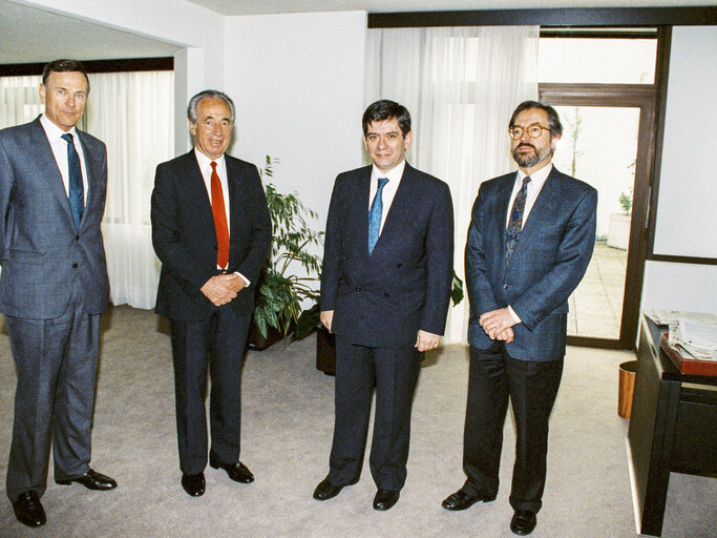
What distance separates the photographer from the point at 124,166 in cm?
637

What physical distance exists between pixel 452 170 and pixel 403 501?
3.22 m

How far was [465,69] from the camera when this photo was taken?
208 inches

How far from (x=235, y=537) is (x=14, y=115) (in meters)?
6.03

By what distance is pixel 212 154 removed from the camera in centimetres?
269

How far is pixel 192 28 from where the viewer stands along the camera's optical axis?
516 cm

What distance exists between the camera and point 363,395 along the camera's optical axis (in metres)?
2.73

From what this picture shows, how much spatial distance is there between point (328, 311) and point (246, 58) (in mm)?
3652

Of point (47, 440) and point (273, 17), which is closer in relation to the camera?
point (47, 440)

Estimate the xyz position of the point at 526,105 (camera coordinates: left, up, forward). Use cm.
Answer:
(-66, 64, 249)

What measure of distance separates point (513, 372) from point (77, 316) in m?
1.83

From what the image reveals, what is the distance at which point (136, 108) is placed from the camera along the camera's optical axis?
6.22m

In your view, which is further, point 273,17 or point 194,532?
point 273,17

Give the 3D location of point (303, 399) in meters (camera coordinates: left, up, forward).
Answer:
(0.36, -0.86, 4.12)

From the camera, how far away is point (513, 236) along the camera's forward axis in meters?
2.50

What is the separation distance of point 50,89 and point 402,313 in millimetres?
1665

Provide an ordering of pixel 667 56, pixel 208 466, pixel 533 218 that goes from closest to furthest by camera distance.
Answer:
pixel 533 218 < pixel 208 466 < pixel 667 56

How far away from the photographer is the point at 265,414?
385 cm

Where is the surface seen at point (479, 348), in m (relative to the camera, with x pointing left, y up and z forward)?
(-0.50, -0.33, 2.60)

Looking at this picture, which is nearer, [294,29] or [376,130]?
[376,130]

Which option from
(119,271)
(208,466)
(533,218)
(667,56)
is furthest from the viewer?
(119,271)

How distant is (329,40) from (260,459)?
3.66 m

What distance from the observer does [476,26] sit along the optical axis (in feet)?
17.1
